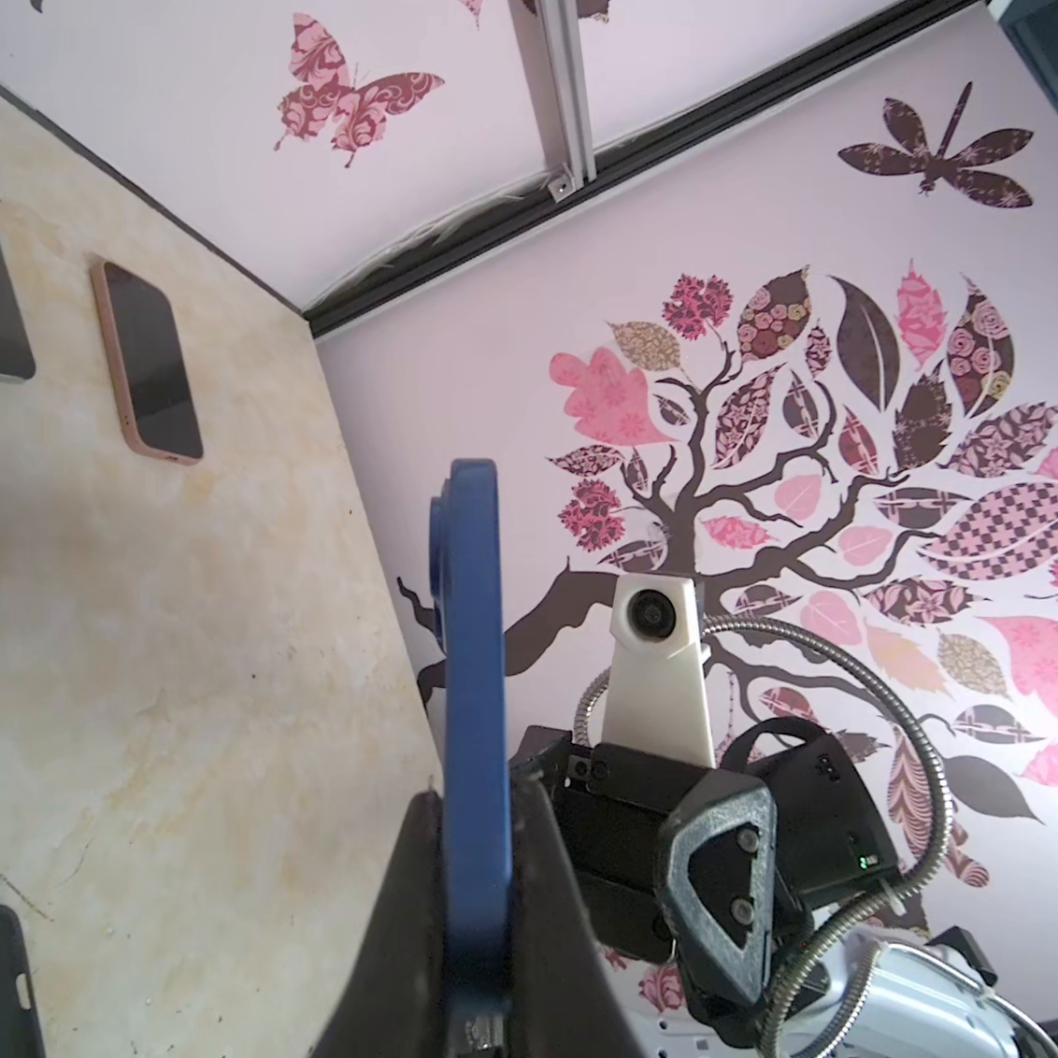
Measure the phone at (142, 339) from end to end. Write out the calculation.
True span ≈ 14.8 cm
Endpoints: (129, 272), (166, 458)
Apparent span = √((166 - 129)² + (458 - 272)²) = 190 px
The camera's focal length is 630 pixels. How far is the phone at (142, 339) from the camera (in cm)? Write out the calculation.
Distance from the camera = focal length · true span / apparent span = 630 · 14.8 / 190 = 49.1 cm
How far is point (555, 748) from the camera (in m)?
0.26
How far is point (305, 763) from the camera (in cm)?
49.6
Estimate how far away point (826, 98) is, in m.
0.81
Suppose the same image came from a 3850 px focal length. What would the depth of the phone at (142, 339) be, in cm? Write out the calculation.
Distance from the camera = focal length · true span / apparent span = 3850 · 14.8 / 190 = 299.9 cm
